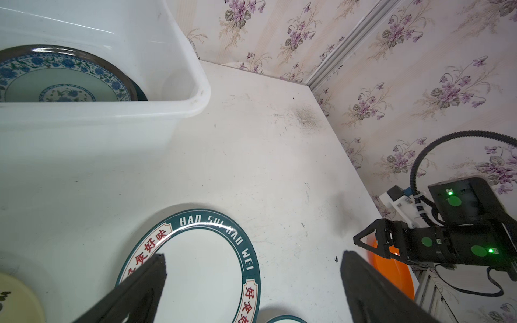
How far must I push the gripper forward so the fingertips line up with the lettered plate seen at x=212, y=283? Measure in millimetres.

The lettered plate seen at x=212, y=283 is 87 mm ahead.

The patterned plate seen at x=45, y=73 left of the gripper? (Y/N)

Y

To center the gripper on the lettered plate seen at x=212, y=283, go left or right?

Left, I think.

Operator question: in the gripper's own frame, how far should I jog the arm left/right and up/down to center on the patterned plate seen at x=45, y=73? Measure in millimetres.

Move the gripper 279 mm left and 75 mm up.

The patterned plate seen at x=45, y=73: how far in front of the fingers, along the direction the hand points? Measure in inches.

Close to 7.9 in.

